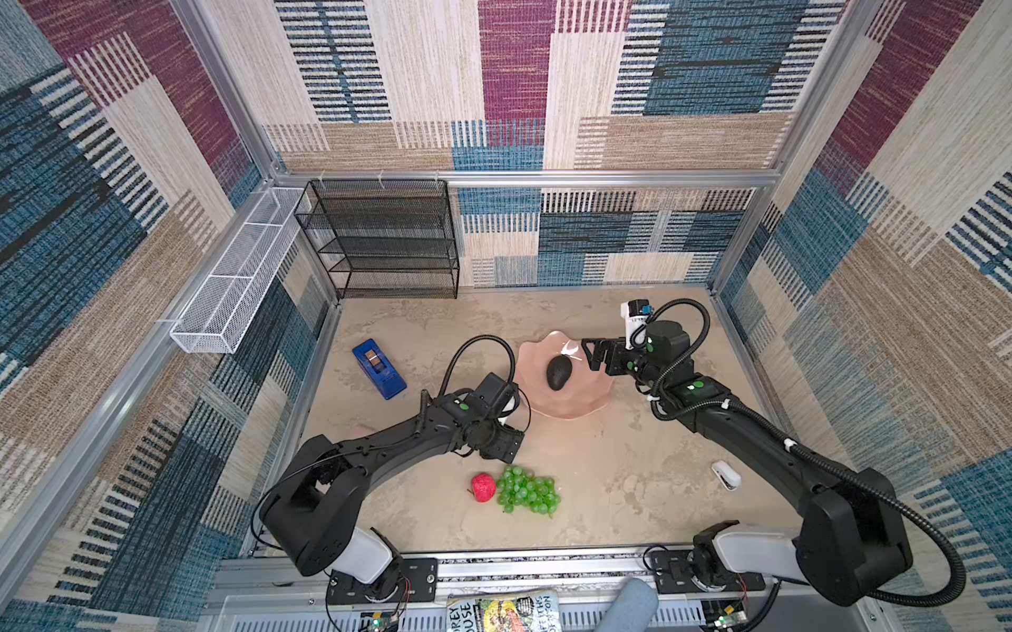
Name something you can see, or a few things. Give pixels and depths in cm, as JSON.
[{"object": "green fake grape bunch", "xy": [517, 486], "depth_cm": 81.5}, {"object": "grey cylindrical padded handle", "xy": [635, 597], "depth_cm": 70.5}]
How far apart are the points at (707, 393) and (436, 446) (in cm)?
41.3
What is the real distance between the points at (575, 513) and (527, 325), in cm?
51.7
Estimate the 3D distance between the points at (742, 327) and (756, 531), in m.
0.71
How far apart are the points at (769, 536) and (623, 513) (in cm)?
32.2
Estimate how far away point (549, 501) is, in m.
0.81
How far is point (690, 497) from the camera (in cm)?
84.6
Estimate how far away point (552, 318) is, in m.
1.17
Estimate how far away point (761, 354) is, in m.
1.07
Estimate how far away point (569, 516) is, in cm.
82.2
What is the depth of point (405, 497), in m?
0.85
